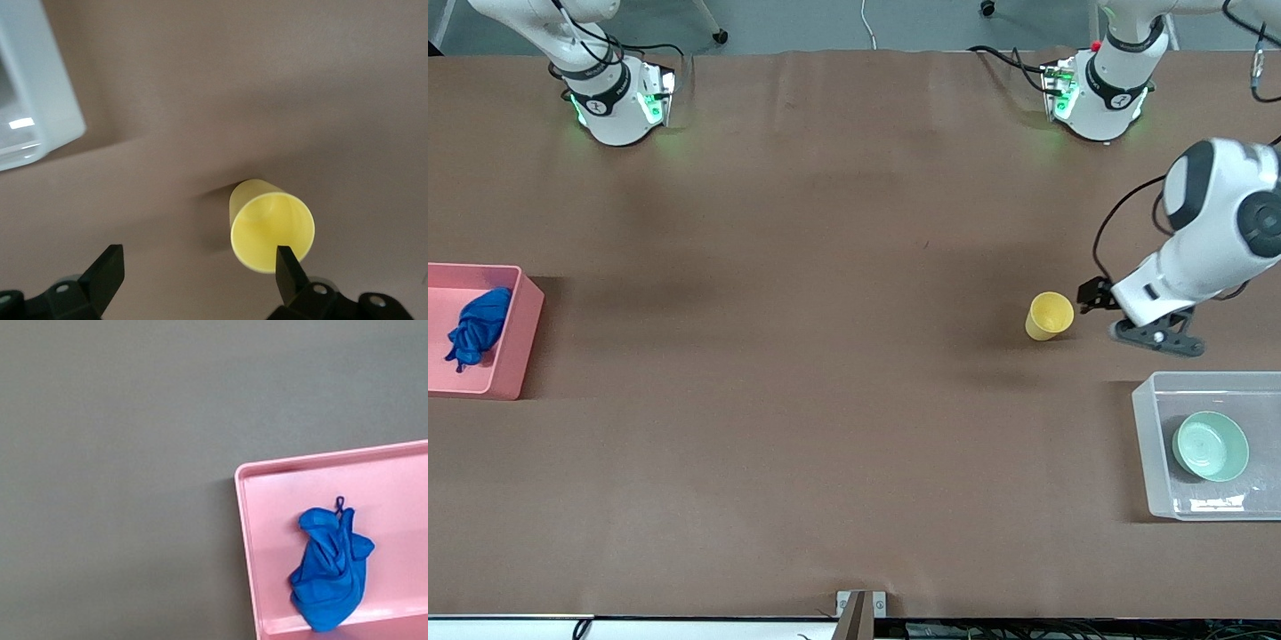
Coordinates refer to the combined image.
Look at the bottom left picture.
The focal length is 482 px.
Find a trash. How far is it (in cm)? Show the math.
Location: (329, 568)
Opposite edges: (321, 632), (341, 497)
Apparent size = √((341 − 321)² + (632 − 497)²) = 136 px
True size ≈ 18.2 cm
Distance = focal length × true size / apparent size = 482 × 18.2 / 136 = 64.5 cm
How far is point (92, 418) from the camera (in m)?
0.63
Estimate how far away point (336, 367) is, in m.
0.62
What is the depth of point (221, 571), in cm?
64.7
